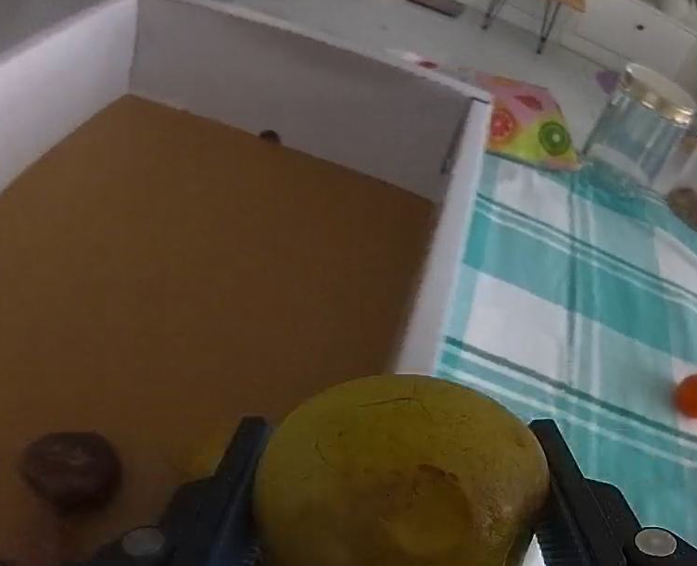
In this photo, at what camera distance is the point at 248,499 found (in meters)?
0.092

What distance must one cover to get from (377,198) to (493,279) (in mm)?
109

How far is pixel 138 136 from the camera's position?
1.392ft

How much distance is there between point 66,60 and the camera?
1.177 feet

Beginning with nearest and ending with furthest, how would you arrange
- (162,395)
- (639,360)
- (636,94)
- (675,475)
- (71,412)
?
(71,412)
(162,395)
(675,475)
(639,360)
(636,94)

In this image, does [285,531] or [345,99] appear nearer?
[285,531]

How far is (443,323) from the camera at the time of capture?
0.236 meters

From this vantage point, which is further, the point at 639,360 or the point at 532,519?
the point at 639,360

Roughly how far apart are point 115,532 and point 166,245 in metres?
0.188

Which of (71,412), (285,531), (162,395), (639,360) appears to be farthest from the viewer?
(639,360)

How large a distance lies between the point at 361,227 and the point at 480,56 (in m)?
1.994

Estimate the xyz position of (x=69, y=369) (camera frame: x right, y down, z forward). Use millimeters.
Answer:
(-150, 46, 278)

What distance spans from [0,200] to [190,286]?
15.9 centimetres

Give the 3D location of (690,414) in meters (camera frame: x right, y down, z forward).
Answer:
(0.251, 0.098, 0.361)

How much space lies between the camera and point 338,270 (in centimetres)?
37.8

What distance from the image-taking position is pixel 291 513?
82 mm

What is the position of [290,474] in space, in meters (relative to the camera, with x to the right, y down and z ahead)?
(-0.009, 0.030, 0.085)

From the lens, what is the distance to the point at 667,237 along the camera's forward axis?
528 millimetres

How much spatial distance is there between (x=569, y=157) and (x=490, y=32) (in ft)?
7.051

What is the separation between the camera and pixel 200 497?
87 mm

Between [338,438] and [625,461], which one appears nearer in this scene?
[338,438]

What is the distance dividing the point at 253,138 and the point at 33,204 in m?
0.188

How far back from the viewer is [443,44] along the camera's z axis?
2.124 m
